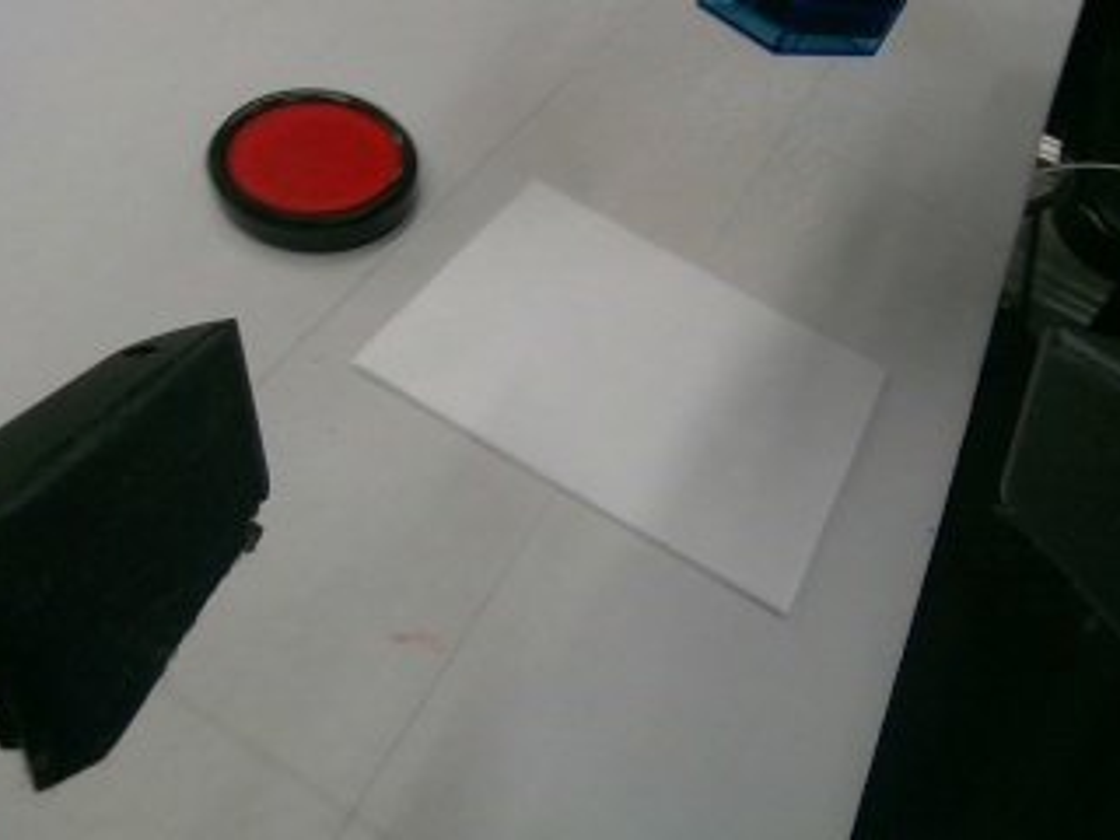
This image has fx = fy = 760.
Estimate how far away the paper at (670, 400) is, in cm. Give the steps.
Physical size ≈ 14.8 cm
Opposite edges: (443, 270), (835, 494)
Size in the image = √((835 − 443)² + (494 − 270)²) = 451 px
Distance = focal length × physical size / size in the image = 760 × 14.8 / 451 = 24.9 cm
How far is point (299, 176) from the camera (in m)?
0.252
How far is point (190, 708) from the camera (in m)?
0.177
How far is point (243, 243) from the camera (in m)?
0.249
